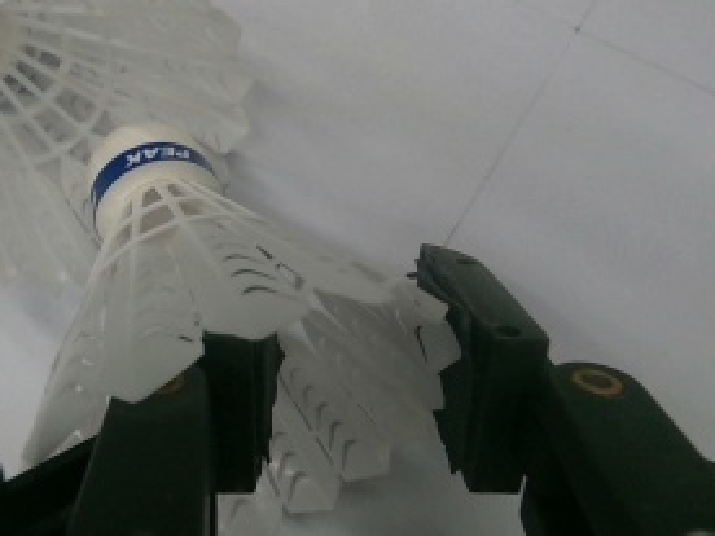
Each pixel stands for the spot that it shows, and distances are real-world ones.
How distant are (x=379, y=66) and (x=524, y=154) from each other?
4.1cm

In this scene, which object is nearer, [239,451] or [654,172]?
[239,451]

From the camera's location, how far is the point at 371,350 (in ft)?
0.29

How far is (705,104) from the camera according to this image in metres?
0.14

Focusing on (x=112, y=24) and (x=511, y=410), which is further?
(x=112, y=24)

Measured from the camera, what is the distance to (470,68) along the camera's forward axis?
0.14 metres

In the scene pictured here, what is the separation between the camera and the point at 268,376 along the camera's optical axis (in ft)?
0.25

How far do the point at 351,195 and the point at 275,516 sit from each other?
70 mm

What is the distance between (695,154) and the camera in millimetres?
135

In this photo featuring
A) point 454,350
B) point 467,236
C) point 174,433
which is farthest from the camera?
point 467,236

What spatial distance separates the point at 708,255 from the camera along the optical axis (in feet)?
0.42

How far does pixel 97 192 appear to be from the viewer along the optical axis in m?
0.09

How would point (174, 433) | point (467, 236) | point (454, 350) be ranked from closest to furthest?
point (174, 433), point (454, 350), point (467, 236)

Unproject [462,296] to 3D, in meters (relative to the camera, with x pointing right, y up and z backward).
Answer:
(0.015, -0.004, -0.086)

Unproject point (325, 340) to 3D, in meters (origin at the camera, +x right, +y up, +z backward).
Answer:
(-0.005, -0.011, -0.089)

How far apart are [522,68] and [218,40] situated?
7.2cm

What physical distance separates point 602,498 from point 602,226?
84 mm

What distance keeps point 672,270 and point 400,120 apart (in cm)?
6.8

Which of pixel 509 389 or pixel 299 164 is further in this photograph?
pixel 299 164

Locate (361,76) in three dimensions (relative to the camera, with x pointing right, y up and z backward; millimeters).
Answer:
(1, 47, -139)

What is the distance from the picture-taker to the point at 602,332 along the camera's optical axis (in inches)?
4.82

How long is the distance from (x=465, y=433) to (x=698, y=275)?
77mm

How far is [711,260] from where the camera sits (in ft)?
0.42
